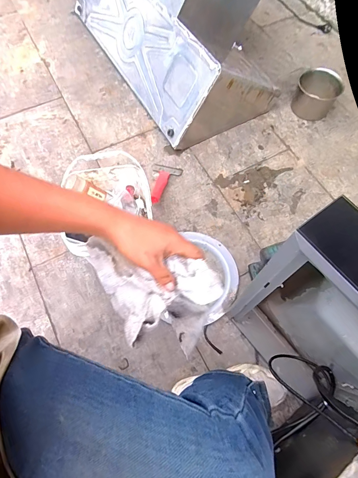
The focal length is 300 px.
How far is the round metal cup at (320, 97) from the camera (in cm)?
110.8
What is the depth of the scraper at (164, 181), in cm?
93.4
